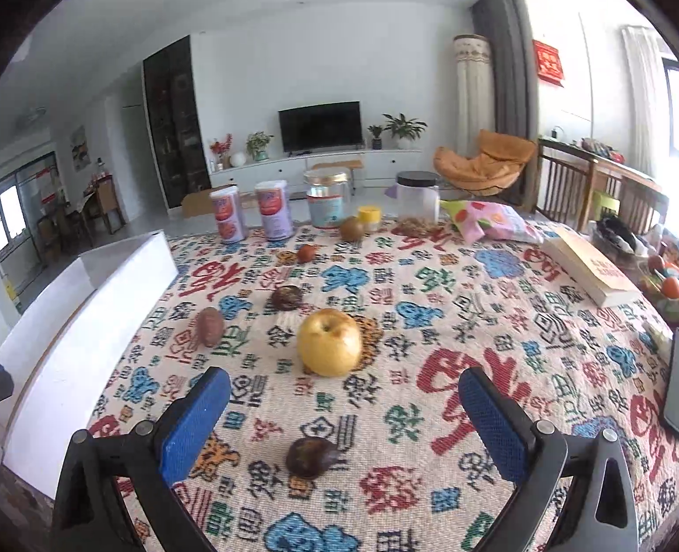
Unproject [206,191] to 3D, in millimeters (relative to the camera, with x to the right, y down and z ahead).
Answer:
(-1438, -931, 2592)

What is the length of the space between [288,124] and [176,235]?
1624 millimetres

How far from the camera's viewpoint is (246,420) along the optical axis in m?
0.215

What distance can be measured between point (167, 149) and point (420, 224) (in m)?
3.443

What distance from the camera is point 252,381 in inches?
10.01

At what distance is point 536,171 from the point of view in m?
1.739

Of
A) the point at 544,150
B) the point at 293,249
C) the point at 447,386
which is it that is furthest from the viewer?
the point at 544,150

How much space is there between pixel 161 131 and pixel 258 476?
371.3cm

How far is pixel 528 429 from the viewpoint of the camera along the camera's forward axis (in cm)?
5.7

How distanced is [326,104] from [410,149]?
3.259 feet

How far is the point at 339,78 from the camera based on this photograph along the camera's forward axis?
2277mm

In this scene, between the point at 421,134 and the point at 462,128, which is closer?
the point at 462,128

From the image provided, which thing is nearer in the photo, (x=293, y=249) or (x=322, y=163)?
(x=293, y=249)

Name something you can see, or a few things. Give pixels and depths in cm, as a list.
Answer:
- yellow apple (330, 342): 23.5 cm
- sweet potato (209, 325): 28.9 cm
- jar (327, 204): 50.5 cm
- small dark brown fruit (310, 457): 16.0 cm
- patterned cloth (426, 376): 24.2 cm

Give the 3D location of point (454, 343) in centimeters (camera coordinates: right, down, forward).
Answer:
(12.5, 7.3, 27.2)

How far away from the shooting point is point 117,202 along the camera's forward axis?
9.742ft

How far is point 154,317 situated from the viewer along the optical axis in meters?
0.362

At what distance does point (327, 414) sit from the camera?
0.718ft
